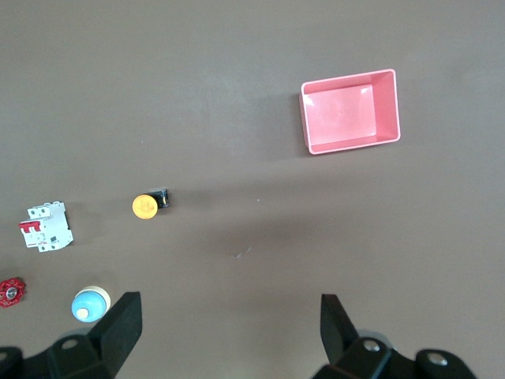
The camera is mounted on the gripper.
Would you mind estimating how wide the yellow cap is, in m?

0.038m.

